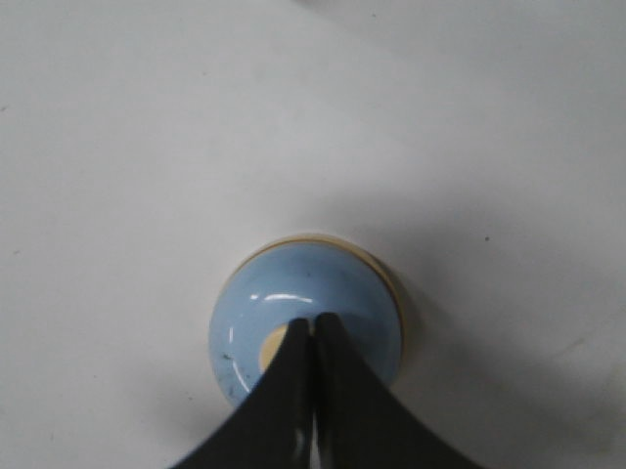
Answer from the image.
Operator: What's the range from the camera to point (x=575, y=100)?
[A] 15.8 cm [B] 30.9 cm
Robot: [A]
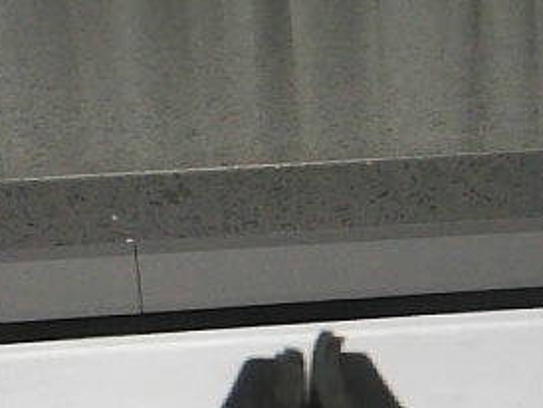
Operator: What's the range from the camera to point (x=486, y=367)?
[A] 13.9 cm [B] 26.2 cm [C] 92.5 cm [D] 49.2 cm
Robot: [D]
